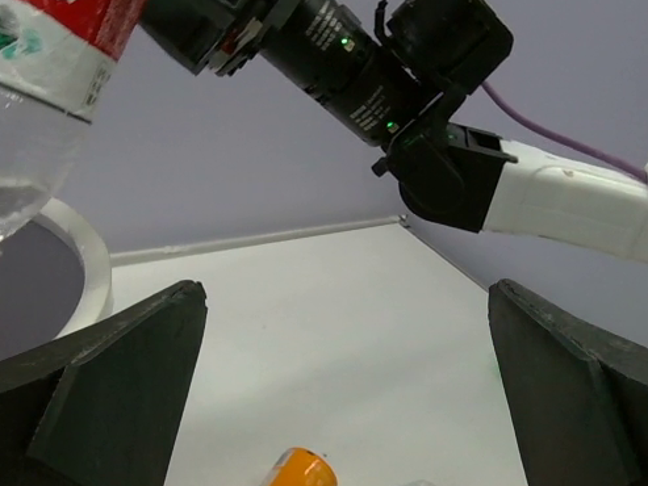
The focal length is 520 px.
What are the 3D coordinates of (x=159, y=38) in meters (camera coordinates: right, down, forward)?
(-0.098, -0.123, 0.314)

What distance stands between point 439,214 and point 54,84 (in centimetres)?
22.8

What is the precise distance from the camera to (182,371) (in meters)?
0.136

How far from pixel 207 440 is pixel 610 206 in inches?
17.92

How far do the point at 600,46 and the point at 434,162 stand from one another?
66.0 centimetres

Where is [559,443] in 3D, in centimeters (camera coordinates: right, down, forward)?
(4.5, 3.8, 9.5)

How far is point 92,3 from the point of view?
0.239 metres

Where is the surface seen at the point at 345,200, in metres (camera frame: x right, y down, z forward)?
(0.044, -0.086, 1.039)

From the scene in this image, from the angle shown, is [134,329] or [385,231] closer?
[134,329]

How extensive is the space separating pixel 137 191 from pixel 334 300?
13.37 inches

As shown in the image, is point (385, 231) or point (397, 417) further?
point (385, 231)

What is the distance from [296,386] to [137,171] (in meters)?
0.382

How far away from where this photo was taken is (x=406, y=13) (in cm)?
30.4

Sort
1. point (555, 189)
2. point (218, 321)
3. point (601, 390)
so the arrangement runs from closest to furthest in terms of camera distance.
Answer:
point (601, 390) → point (555, 189) → point (218, 321)

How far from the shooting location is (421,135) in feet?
1.035

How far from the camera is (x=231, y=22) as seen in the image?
0.264 m

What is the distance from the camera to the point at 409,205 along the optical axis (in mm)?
348

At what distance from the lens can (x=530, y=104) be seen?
902 millimetres

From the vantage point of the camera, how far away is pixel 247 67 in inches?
29.86

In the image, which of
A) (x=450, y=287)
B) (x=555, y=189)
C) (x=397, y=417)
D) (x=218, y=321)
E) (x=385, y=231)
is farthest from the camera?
(x=385, y=231)

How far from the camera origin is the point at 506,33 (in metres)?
0.301

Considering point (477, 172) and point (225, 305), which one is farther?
point (225, 305)

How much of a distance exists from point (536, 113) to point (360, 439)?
2.119ft
